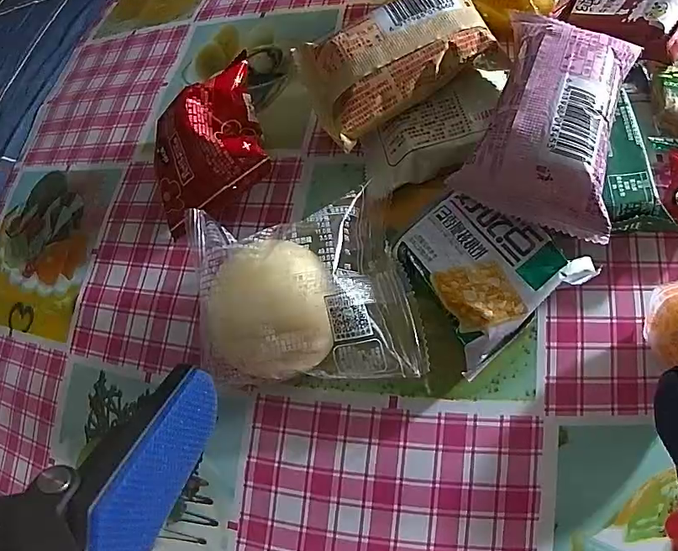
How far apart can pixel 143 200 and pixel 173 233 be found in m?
0.040

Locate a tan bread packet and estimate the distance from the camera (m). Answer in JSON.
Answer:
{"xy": [394, 56], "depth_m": 0.213}

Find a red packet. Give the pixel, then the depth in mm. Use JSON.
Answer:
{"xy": [207, 143], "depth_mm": 238}

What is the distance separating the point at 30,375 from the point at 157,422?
0.232m

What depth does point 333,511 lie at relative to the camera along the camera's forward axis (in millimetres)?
195

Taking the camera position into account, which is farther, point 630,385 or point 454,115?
point 454,115

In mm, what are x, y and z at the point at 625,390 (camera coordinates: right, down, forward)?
(113, 49, 181)

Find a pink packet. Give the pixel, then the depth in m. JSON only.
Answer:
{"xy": [558, 123], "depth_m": 0.169}

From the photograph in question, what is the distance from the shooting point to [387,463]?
197 mm

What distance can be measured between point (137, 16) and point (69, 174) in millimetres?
158

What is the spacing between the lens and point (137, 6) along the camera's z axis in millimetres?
384

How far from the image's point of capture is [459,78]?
0.238m

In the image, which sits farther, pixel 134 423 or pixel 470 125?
pixel 470 125

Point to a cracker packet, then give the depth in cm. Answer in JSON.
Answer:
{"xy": [485, 275], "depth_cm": 18.9}

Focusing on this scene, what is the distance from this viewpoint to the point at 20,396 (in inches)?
10.22

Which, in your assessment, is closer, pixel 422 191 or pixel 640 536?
pixel 640 536

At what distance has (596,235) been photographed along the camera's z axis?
6.62 inches

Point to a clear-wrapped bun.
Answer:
(275, 306)

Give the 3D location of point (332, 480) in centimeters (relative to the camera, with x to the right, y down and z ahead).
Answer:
(-0.5, 8.4, 20.1)

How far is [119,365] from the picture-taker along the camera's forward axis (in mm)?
249

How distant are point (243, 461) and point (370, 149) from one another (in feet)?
0.530

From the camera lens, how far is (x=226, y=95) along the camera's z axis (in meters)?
0.255
